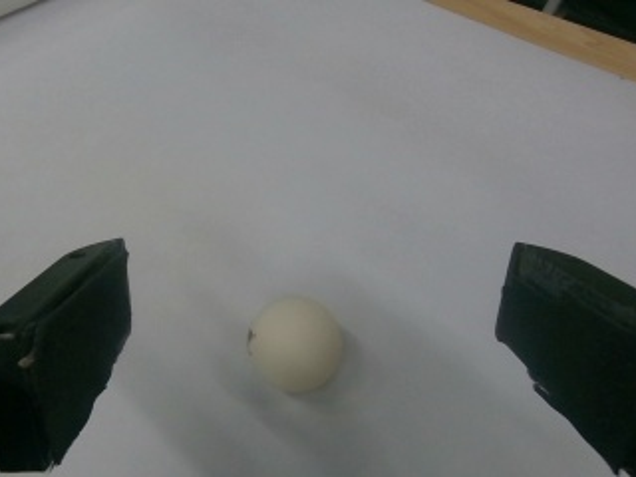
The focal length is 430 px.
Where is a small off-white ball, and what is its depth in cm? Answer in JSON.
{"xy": [297, 344], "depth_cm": 17.0}
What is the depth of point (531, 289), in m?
0.081
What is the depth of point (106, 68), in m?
0.325
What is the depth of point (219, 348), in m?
0.204
